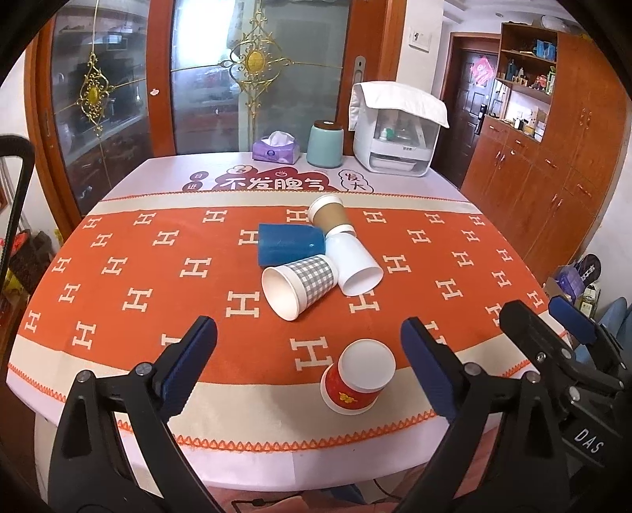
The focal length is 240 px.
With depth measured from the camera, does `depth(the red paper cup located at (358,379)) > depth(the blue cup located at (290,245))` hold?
No
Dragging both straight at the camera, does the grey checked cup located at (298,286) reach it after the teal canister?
No
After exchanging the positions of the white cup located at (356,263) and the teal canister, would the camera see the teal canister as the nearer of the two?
Yes
